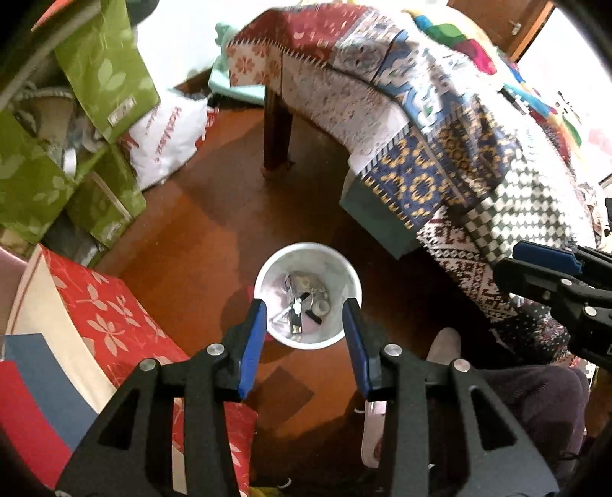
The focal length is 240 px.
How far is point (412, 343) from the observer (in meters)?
0.576

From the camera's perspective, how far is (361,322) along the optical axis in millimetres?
97

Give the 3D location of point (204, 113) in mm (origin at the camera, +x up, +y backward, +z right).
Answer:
(421, -609, -323)

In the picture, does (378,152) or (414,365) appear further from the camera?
(378,152)

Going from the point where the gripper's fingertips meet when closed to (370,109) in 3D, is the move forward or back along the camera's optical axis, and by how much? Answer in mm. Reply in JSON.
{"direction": "forward", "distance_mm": 135}

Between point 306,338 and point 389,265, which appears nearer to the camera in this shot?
point 306,338

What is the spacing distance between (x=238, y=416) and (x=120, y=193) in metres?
0.608

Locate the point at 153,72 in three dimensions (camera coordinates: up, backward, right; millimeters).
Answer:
(641, -540, -565)

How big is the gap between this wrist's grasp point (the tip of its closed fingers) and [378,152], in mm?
220

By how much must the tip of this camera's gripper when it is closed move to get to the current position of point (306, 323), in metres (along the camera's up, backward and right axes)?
(-0.148, -0.408, 0.001)

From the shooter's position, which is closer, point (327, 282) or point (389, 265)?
point (327, 282)

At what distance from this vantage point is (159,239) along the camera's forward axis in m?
0.568

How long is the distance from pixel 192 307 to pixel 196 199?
12.01 inches

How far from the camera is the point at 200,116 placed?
1.945ft

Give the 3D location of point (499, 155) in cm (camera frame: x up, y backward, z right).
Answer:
(12.6, -22.5, 26.7)

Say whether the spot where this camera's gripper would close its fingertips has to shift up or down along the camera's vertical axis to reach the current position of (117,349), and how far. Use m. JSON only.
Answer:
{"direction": "down", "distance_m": 0.125}

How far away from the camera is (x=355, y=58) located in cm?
24.2

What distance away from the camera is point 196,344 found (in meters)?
0.505

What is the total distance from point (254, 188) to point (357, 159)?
442 mm

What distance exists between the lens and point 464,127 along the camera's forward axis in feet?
0.756

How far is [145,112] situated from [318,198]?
20.07 inches

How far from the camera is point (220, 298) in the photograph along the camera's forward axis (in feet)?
1.807

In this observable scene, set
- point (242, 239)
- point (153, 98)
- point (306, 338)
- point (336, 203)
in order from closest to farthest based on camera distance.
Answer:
point (153, 98)
point (306, 338)
point (242, 239)
point (336, 203)

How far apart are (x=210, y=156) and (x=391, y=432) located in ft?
2.580

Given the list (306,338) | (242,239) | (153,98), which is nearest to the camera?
(153,98)

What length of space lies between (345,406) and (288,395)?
155 mm

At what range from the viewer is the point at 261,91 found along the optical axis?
0.700 meters
